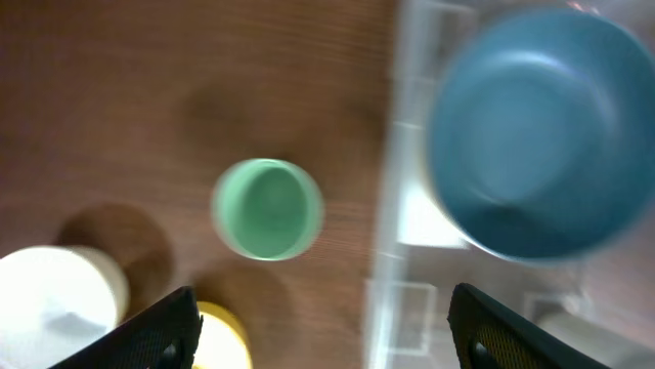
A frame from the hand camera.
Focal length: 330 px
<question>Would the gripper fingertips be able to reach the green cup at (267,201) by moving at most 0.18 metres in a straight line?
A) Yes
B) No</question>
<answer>B</answer>
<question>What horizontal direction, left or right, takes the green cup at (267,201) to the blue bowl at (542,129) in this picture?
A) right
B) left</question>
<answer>A</answer>
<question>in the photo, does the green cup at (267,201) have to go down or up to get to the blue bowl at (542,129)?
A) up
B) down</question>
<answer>A</answer>
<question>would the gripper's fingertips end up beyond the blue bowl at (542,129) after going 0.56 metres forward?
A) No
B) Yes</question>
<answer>B</answer>
